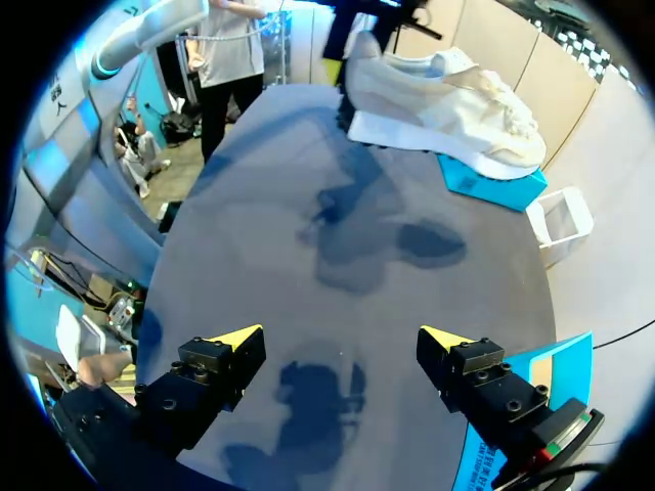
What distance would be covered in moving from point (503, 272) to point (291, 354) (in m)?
0.470

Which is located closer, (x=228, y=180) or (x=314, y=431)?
(x=314, y=431)

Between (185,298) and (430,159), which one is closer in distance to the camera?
(185,298)

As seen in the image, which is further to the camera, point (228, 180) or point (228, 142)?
point (228, 142)

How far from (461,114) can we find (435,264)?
289mm

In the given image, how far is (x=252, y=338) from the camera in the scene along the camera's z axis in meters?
0.094

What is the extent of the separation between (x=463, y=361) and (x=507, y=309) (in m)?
0.434

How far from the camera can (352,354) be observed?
0.305 m

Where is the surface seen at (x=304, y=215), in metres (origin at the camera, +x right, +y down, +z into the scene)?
(-0.073, -0.070, 0.411)

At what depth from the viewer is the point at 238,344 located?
83 millimetres

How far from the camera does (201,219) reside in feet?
1.272

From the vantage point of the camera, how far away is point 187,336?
0.928 ft

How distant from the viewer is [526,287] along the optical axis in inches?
14.99

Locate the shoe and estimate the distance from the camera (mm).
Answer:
(440, 97), 145 mm

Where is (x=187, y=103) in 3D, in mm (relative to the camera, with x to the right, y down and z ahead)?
(-1784, -1707, 1555)

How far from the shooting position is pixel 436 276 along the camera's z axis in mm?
375

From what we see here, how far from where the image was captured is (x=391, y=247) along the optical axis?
1.295ft

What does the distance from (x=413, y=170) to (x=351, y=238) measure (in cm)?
27.0
